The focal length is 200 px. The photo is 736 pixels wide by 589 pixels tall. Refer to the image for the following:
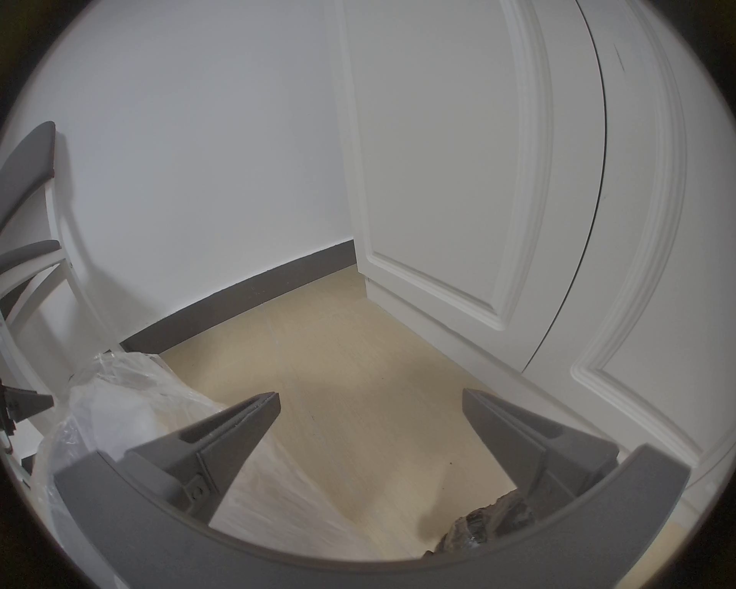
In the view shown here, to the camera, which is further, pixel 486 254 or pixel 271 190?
pixel 271 190

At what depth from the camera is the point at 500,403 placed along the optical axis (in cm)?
6.6

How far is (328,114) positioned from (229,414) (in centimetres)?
69.7

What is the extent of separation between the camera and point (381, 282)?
0.42 m

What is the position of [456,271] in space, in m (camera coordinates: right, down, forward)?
(0.121, -0.033, 0.254)

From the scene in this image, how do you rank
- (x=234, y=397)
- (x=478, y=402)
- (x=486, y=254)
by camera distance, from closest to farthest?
(x=478, y=402) → (x=486, y=254) → (x=234, y=397)

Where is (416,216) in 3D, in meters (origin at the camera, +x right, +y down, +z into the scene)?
(0.071, -0.115, 0.274)

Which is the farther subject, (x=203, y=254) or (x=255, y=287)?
(x=255, y=287)

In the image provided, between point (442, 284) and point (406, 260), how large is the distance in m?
0.08

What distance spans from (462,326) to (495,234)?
0.484 ft

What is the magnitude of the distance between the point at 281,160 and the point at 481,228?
52.4 cm

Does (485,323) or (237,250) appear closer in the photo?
(485,323)

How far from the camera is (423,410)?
28.3cm

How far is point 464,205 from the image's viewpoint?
203mm

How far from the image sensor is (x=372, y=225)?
1.214 ft

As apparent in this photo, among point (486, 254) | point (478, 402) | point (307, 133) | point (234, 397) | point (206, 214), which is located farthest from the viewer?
point (307, 133)

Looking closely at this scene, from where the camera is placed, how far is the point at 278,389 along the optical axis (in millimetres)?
336

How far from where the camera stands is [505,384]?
0.26m

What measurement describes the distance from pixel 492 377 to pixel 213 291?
0.69 metres

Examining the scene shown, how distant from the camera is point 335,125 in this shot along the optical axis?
18.77 inches

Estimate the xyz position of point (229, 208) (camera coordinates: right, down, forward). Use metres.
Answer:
(-0.356, -0.225, 0.422)

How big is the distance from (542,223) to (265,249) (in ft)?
1.98

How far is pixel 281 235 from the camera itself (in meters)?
0.54
